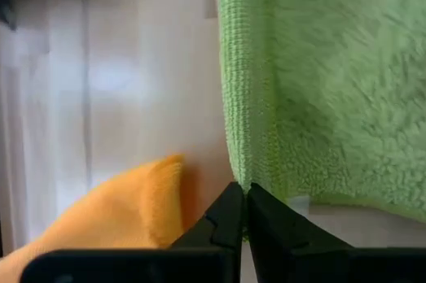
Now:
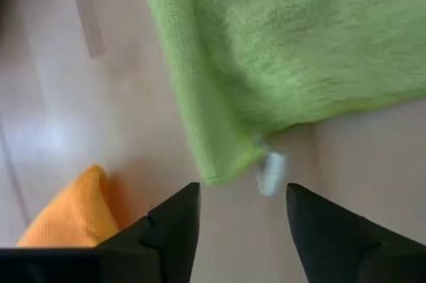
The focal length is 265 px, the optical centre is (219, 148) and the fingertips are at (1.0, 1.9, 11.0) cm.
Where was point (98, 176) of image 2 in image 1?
[180, 167]
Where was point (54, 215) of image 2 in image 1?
[120, 192]
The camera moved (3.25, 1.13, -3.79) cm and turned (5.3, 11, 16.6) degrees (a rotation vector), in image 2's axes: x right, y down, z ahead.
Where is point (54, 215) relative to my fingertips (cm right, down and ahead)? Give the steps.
Match in image 1: (120, 192)
Lens distortion: small
With the camera's turn undone = (120, 192) rotated by (-5.3, -11, -16.6) degrees = (77, 261)
Parallax in y = 261 - 215 = 46 px
Pixels from centre = 261 - 148 = 113 px
Depth = (focal length × move down - pixels from centre × move ahead) / parallax = (265 × 1.13 - 113 × (-3.79)) / 46 = (299.45 - (-428.27)) / 46 = 727.72 / 46 = 15.8 cm
Right of the camera ≈ -10.0 cm
Down from the camera ≈ 4.1 cm
From the fingertips = (right, down, depth) - fingertips = (-10.0, 4.1, 15.8) - (1.0, 1.9, 11.0) = (-11.0, 2.2, 4.8) cm
If I closed now, would that point be between the fingertips? no
